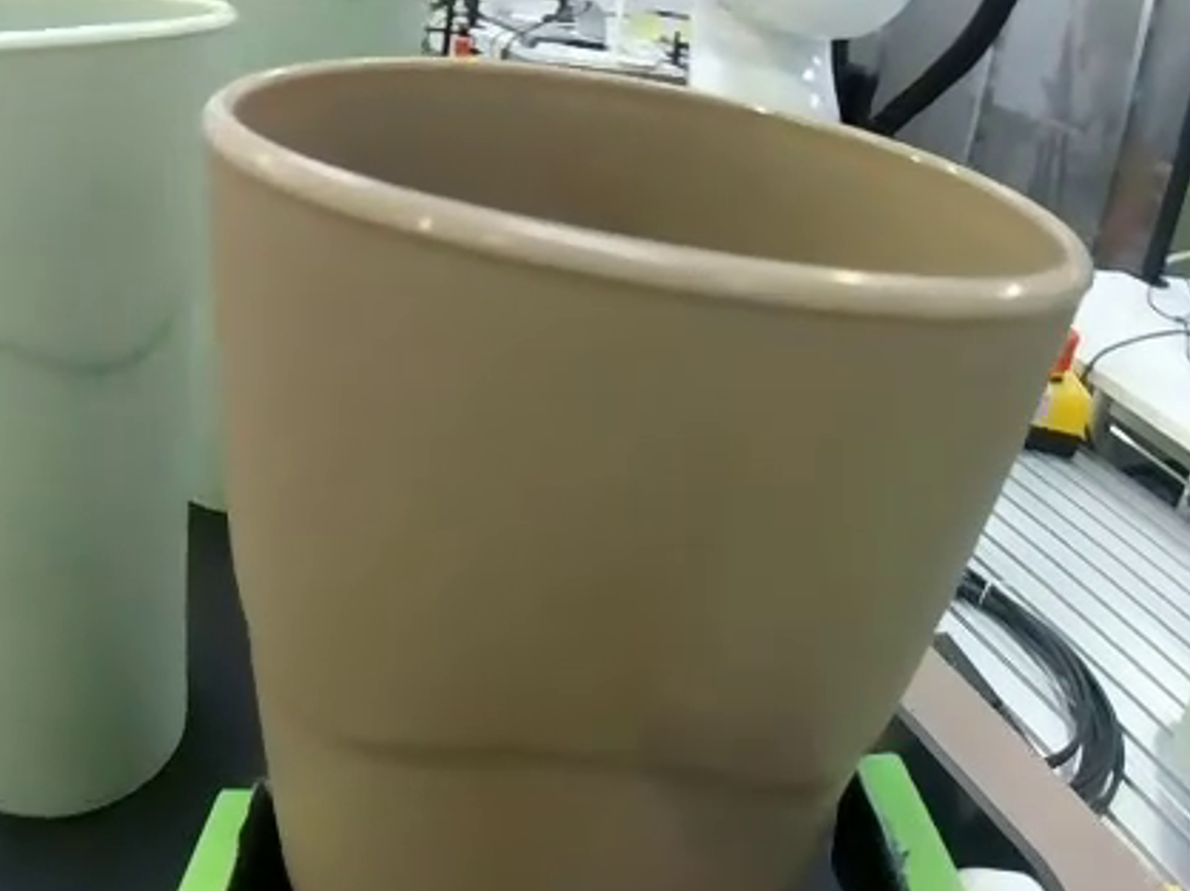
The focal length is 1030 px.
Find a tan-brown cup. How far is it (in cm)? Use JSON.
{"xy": [633, 388], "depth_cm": 6.0}
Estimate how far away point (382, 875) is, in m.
0.09
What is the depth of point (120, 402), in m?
0.16
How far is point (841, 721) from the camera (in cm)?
8.3
